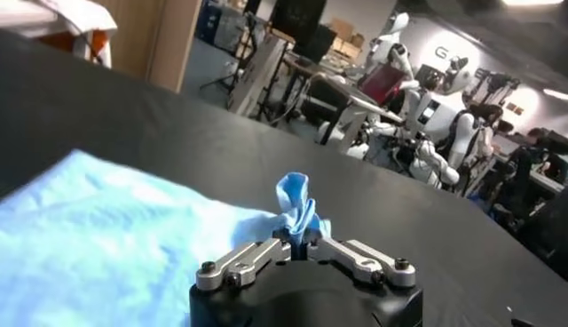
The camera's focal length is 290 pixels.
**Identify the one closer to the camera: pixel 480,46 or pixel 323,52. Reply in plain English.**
Depth-wise, of pixel 480,46 and pixel 323,52, the nearer is pixel 323,52.

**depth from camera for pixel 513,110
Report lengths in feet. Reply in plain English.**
From the lens, pixel 513,110 is about 19.4 ft away.

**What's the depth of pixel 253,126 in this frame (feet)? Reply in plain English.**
The camera sees pixel 253,126 at a depth of 1.9 ft.

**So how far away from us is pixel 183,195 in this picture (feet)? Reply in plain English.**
From the lens, pixel 183,195 is about 0.9 ft away.

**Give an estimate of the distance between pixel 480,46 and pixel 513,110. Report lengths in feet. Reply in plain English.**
Pixel 480,46 and pixel 513,110 sit about 4.8 ft from each other.

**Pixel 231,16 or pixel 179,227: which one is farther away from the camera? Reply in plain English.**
Of pixel 231,16 and pixel 179,227, the camera is farther from pixel 231,16.

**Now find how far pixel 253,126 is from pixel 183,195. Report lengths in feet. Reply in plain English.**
The distance from pixel 183,195 to pixel 253,126 is 1.0 ft.

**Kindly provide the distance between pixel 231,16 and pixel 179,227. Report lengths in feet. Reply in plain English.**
The actual distance between pixel 231,16 and pixel 179,227 is close to 19.3 ft.

